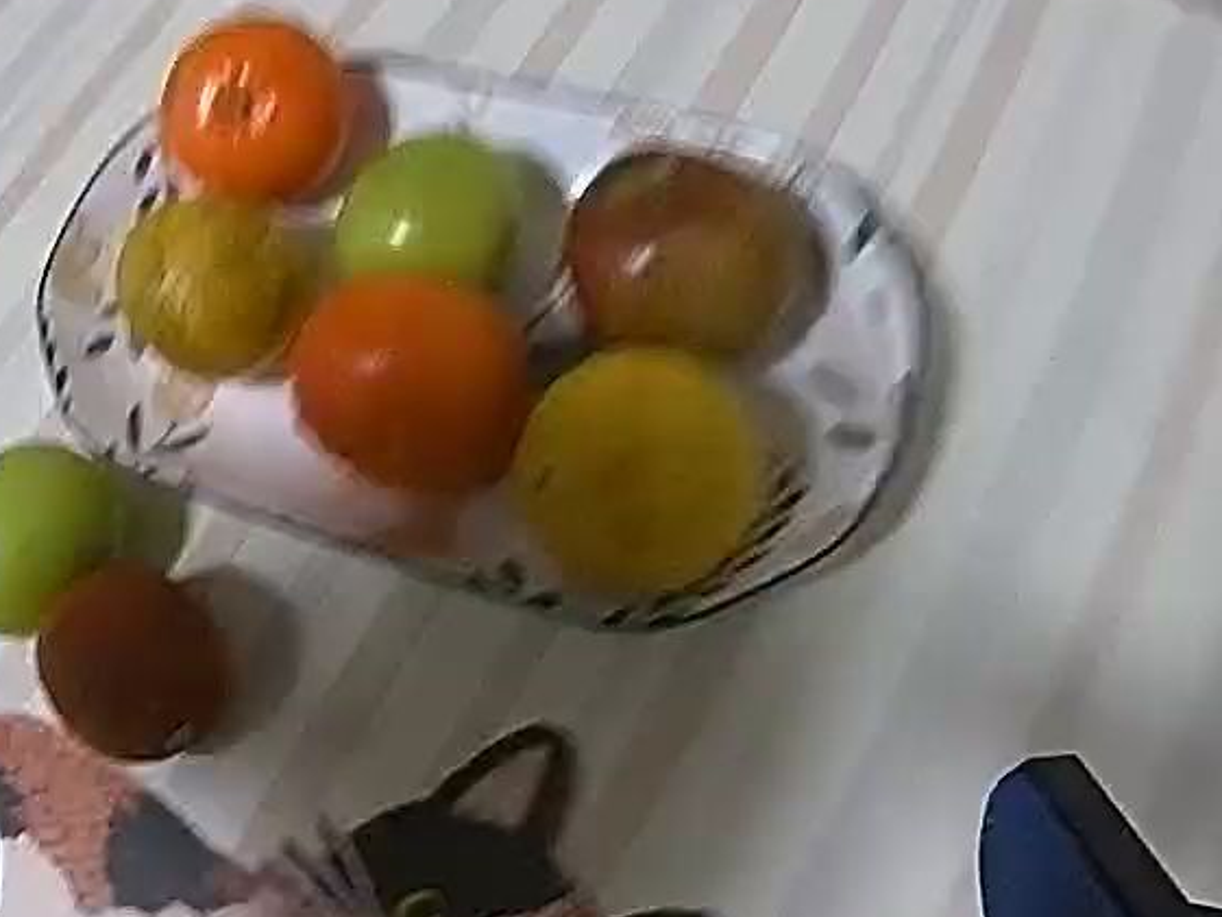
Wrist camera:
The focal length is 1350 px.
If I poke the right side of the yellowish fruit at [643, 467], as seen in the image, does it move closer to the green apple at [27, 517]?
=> Yes.
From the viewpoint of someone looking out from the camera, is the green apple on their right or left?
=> Left.
